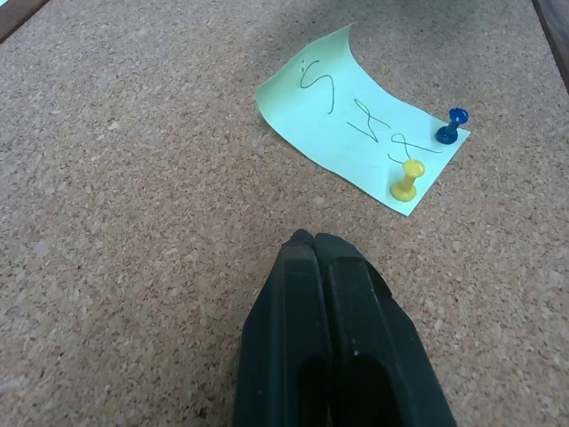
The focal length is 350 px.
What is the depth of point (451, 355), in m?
0.09
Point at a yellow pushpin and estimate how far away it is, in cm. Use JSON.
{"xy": [406, 181], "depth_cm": 11.1}
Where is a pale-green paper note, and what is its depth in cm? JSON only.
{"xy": [356, 124], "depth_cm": 13.8}
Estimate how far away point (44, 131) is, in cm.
13.5
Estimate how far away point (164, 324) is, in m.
0.10
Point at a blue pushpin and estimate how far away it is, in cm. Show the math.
Position in the image: (452, 124)
Endpoints: (442, 143), (462, 109)
Span in pixels = √((462 − 442)² + (143 − 109)²) = 39 px
Real span ≈ 1.4 cm
Distance from the camera = focal length × real span ÷ span in pixels = 350 × 1.4 ÷ 39 = 12.6 cm
